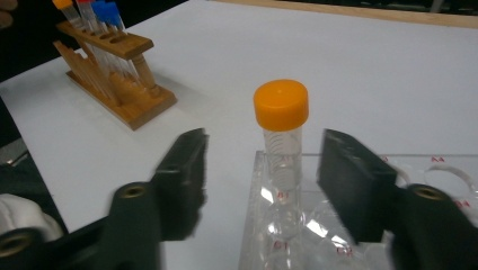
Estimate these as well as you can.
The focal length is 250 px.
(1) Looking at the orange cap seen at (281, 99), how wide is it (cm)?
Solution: Around 1.9 centimeters.
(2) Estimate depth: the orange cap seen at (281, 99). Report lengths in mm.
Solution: Around 89 millimeters.
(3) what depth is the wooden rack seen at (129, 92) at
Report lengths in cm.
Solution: Around 33.5 centimeters.
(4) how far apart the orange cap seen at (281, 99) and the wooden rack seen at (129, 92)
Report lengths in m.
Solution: Around 0.300 meters.
